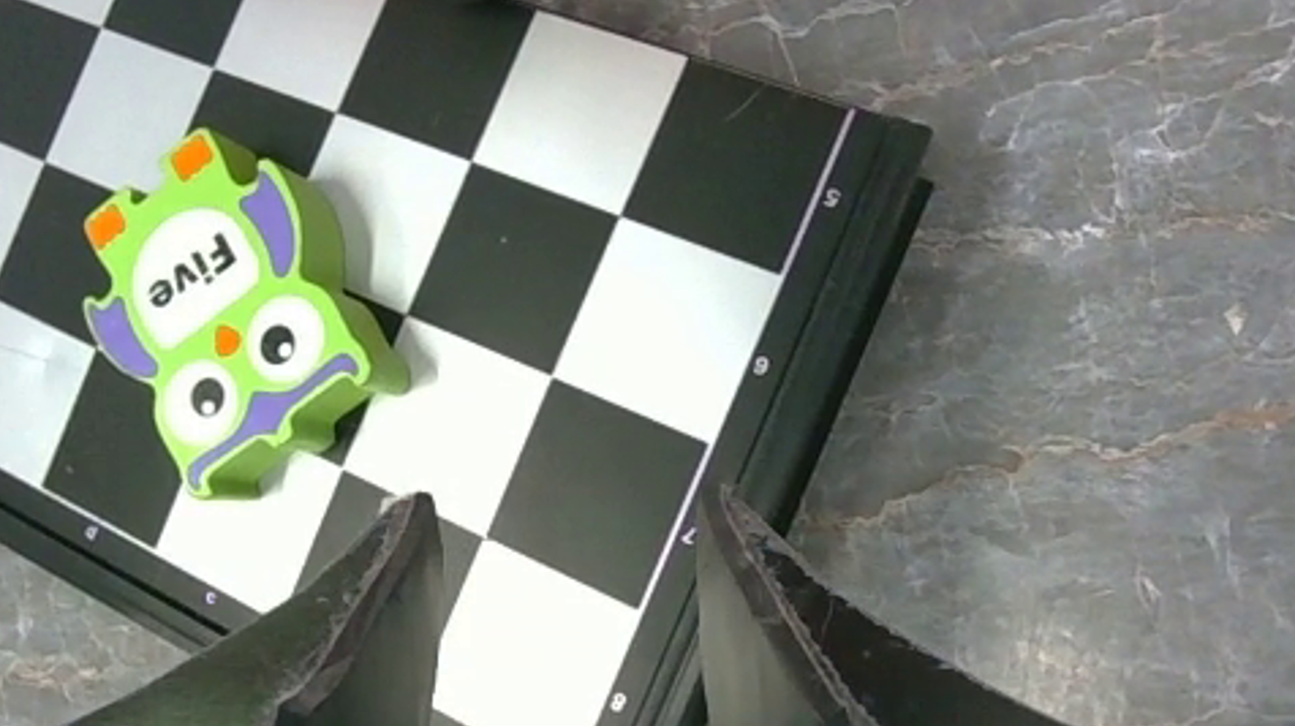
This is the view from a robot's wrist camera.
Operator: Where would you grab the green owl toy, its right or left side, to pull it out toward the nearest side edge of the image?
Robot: Left.
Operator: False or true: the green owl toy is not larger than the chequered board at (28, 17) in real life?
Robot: True.
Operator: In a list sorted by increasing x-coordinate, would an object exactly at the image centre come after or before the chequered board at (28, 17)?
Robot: After.
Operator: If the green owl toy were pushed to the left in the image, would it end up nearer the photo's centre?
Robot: No.
